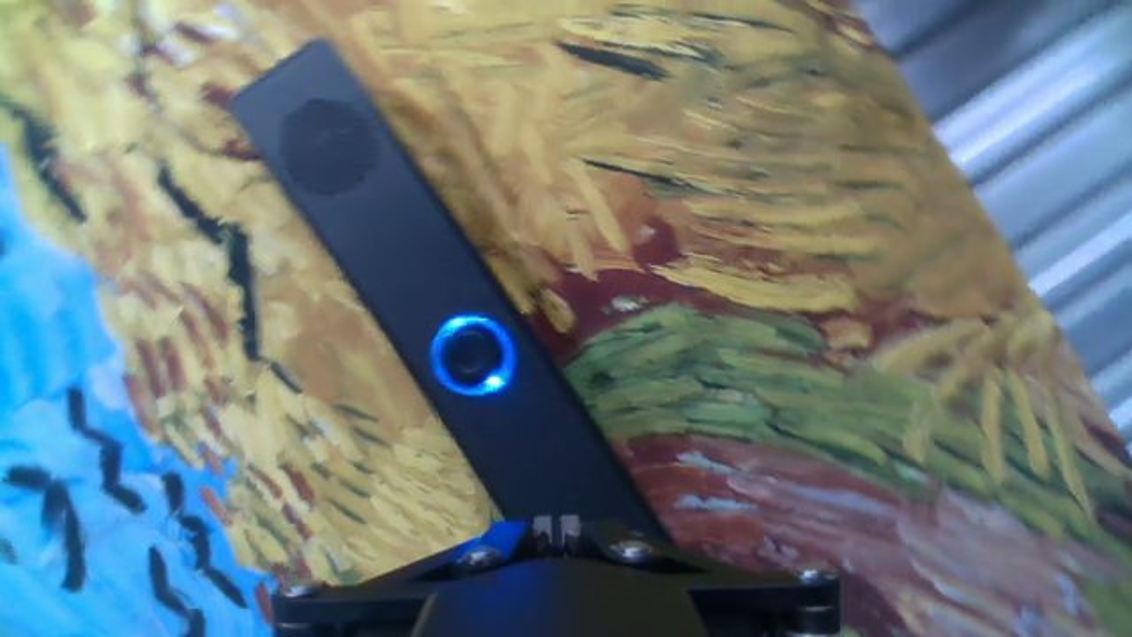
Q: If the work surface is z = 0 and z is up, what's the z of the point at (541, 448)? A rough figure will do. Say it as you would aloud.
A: Fifty-three millimetres
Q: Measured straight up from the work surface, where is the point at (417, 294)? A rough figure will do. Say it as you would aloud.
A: Fifty-four millimetres
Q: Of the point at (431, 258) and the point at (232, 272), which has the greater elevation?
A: The point at (431, 258)
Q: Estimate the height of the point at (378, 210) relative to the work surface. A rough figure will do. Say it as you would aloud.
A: Fifty-five millimetres
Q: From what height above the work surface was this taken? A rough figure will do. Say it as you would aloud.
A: Four hundred fourteen millimetres
